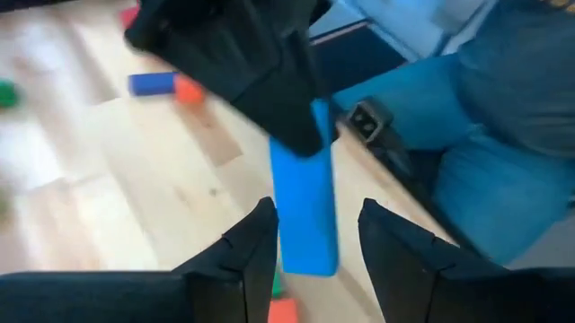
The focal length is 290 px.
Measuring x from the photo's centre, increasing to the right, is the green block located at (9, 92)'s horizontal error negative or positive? negative
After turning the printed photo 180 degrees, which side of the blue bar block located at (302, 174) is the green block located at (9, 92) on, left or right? right
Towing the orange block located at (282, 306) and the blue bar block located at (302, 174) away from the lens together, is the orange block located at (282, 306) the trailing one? no
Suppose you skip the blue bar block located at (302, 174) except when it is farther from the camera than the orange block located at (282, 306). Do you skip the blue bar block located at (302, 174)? yes
